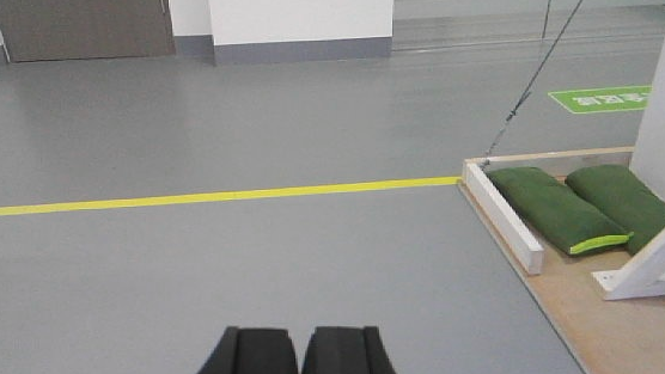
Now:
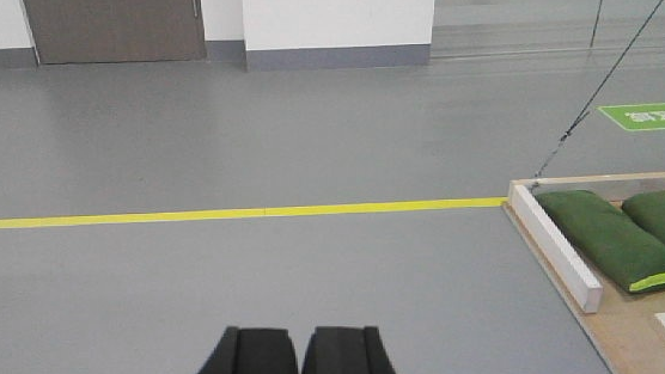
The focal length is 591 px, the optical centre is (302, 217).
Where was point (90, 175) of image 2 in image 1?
[64, 165]
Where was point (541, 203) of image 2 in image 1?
[491, 179]
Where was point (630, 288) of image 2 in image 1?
[570, 251]
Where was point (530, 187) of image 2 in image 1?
[481, 164]
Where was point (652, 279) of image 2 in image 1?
[589, 242]
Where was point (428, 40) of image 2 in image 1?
[389, 33]
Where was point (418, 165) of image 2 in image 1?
[379, 149]
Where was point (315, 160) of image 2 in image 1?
[282, 147]
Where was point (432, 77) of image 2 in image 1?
[394, 68]
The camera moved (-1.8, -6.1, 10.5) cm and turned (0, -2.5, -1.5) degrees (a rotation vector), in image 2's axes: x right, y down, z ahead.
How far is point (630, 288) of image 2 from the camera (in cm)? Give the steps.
Same point in image 1: (570, 251)
Lens distortion: small
Corrected for the turn = (570, 251) rotated by (0, 2.5, 1.5) degrees = (601, 259)
Disparity in x = 601 - 630 = -29 px
Pixels from centre = 601 - 302 = 299 px
Depth = (focal length * move right - pixels from centre * move ahead) / disparity = (591 * (-1.8) - 299 * 10.5) / (-29) = (-1063.8 - 3139.5) / (-29) = -4203.3 / (-29) = 144.9 cm
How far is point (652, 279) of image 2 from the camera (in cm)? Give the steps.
Same point in image 1: (589, 242)
Lens distortion: small
Corrected for the turn = (589, 242) rotated by (0, 2.5, 1.5) degrees = (621, 251)
Disparity in x = 621 - 652 = -31 px
Pixels from centre = 621 - 302 = 319 px
Depth = (focal length * move right - pixels from centre * move ahead) / disparity = (591 * (-1.8) - 319 * 10.5) / (-31) = (-1063.8 - 3349.5) / (-31) = -4413.3 / (-31) = 142.4 cm
